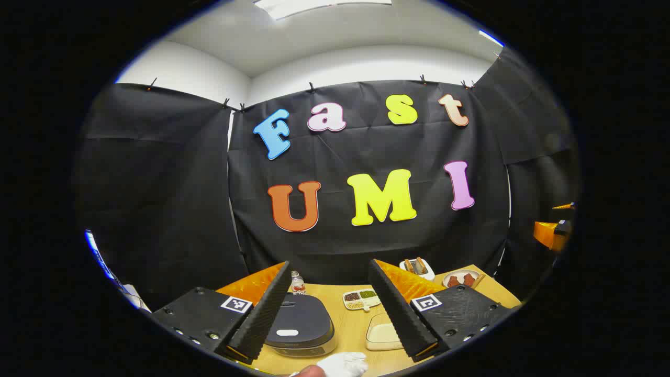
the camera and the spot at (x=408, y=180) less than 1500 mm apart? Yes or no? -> Yes
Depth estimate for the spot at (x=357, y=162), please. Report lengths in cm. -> Approx. 84.3 cm
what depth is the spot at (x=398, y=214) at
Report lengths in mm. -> Approx. 771 mm
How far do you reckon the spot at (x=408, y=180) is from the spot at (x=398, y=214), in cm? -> Approx. 19.8 cm
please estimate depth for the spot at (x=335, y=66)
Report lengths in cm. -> Approx. 107.8 cm
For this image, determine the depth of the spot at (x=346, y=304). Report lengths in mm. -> Approx. 498 mm
